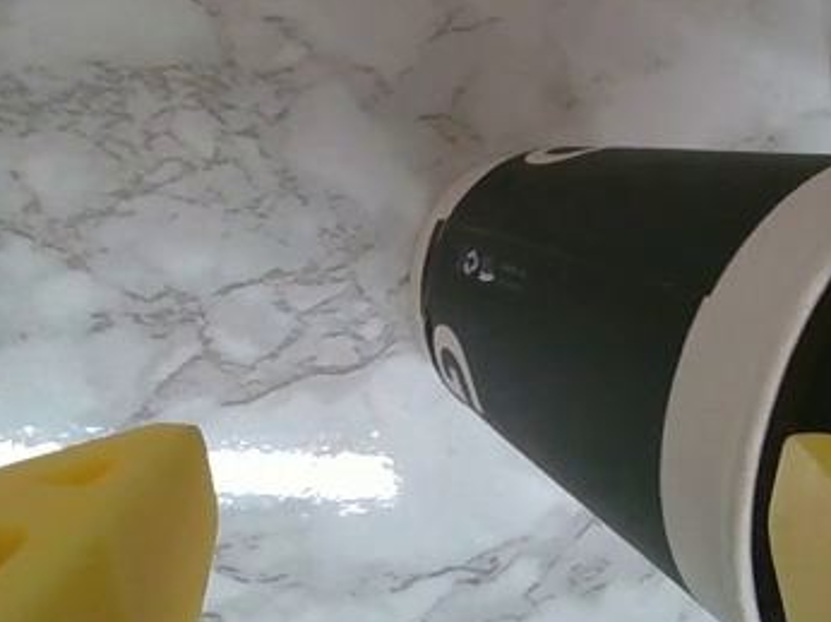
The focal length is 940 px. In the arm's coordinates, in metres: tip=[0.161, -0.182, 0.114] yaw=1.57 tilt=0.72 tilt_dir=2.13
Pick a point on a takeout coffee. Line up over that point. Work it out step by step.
Takeout coffee: at (635, 335)
Spot straight below the gripper: (173, 272)
Error right in the picture ≈ 0.042 m
Error up in the picture ≈ 0.002 m
Picture right, in the arm's axes = (cos(yaw), sin(yaw)) = (cos(1.57), sin(1.57)) = (0.001, 1.000)
Picture up, in the arm's axes = (-sin(yaw), cos(yaw)) = (-1.000, 0.001)
Move = error right × picture right + error up × picture up = 0.042 × (0.001, 1.000) + 0.002 × (-1.000, 0.001) = (-0.002, 0.042) m
Target = tip + move = (0.161, -0.182) + (-0.002, 0.042) = (0.159, -0.140) m
Length of the move = √((-0.002)² + 0.042²) = 0.042 m
Lined up already (within 0.02 m)? 0.042 ≥ 0.02, so no
